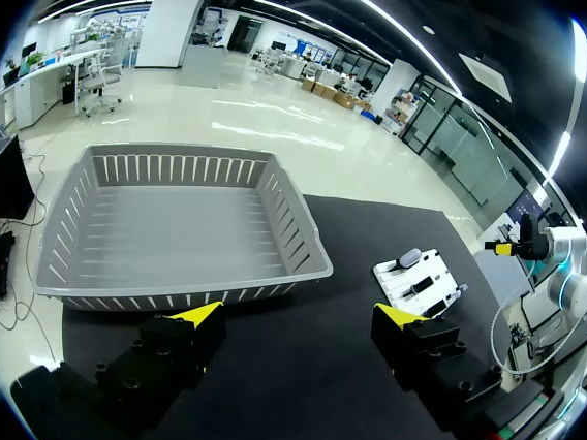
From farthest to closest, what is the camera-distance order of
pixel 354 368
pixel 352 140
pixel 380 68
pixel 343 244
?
pixel 380 68 > pixel 352 140 > pixel 343 244 > pixel 354 368

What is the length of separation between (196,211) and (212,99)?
3.13m

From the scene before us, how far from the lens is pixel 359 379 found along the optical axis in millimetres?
217

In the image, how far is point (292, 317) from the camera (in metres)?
0.25

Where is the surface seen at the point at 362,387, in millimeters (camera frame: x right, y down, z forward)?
(86, 217, 209)

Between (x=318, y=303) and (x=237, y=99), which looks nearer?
(x=318, y=303)

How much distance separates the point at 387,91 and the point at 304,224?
19.569ft

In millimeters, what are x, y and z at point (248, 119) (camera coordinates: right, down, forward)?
(-584, -1284, 2531)

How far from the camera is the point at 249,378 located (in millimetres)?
181

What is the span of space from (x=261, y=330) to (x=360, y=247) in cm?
25.4

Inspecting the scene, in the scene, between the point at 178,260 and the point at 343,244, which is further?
the point at 343,244

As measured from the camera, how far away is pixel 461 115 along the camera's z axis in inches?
144.44

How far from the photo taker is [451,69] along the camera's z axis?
292.7 cm

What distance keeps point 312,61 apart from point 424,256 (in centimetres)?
609.5

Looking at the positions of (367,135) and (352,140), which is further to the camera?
(367,135)

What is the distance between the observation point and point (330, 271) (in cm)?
24.5

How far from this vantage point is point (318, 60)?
486.6 centimetres

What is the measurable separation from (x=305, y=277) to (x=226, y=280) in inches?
4.09

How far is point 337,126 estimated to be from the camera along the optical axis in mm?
3509

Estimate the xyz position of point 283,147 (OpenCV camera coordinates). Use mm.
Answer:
(-109, -772, 2221)

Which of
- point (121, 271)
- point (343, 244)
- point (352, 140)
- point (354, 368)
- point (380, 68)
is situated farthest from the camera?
point (380, 68)

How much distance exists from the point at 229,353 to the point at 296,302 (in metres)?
0.11

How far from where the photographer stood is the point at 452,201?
3.34 metres
